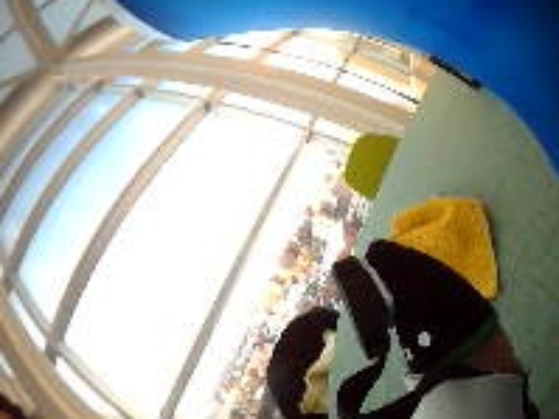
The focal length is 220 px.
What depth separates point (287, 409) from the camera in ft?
1.83

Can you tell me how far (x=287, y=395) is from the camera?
60.8cm

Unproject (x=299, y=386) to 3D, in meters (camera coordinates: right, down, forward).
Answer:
(0.066, 0.636, 0.634)

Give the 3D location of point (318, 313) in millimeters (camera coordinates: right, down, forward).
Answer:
(169, 451, 873)

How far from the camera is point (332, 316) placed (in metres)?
0.86

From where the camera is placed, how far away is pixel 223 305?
4.371 ft

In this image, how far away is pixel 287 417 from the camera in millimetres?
530

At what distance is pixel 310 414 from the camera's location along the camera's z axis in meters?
0.50

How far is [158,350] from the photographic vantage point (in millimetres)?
1186

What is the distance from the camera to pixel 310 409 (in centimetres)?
50.0

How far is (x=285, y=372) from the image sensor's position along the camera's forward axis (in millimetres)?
683

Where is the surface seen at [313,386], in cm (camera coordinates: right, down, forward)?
(10.0, 54.5, 53.9)
